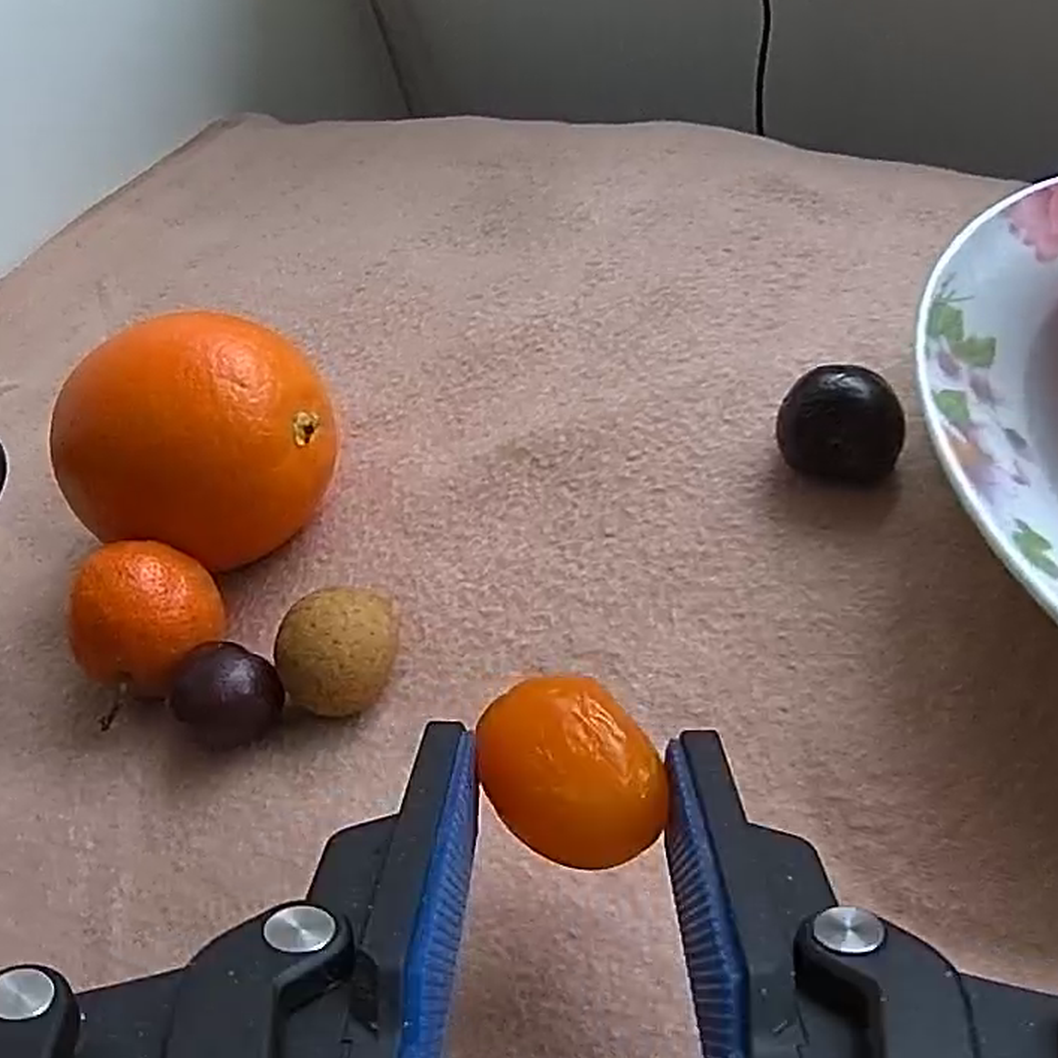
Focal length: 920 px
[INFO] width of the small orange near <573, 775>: 0.028 m.
